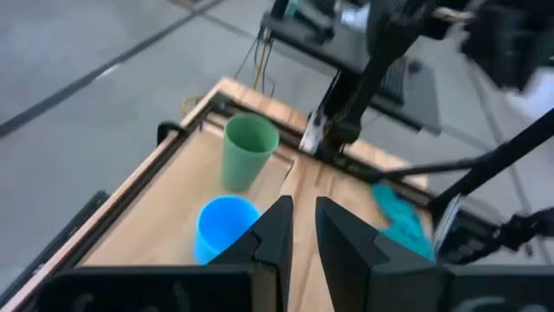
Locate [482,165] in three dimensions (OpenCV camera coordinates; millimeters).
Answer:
(503, 15, 687)

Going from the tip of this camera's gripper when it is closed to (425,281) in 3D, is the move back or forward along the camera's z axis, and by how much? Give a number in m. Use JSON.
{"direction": "back", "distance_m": 0.070}

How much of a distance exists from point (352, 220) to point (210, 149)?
580 millimetres

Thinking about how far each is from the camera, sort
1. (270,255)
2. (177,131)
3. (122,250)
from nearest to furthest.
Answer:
1. (270,255)
2. (122,250)
3. (177,131)

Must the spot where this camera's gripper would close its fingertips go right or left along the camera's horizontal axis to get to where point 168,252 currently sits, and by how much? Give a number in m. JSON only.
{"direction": "left", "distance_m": 0.188}

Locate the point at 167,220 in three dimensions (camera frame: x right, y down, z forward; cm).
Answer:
(-19.5, 10.7, 48.5)

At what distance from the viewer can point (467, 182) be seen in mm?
725

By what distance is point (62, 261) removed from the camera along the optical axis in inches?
16.89

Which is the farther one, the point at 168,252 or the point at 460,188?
the point at 460,188

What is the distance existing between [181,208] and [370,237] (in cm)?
48.8

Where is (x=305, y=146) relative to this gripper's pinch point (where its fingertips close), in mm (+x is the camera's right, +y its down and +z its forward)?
(62, -55, 661)

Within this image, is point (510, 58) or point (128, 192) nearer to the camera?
point (510, 58)

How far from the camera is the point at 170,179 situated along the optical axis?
1.789ft

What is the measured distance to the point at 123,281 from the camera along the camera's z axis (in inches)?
1.38

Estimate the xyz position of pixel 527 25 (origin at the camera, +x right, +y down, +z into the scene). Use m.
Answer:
(0.273, -0.147, 0.305)

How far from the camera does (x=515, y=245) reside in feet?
2.743

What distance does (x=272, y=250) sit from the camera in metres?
0.064

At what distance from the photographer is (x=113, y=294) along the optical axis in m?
0.036

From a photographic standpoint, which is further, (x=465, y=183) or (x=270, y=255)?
(x=465, y=183)

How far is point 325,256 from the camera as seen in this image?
3.57 inches

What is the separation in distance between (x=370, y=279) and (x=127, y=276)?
45 millimetres

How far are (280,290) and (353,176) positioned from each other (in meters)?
0.784

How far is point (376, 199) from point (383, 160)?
0.563ft

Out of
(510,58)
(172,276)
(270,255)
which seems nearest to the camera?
(172,276)

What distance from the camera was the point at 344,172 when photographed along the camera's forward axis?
0.816m

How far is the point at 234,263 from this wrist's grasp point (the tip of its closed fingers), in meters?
0.054
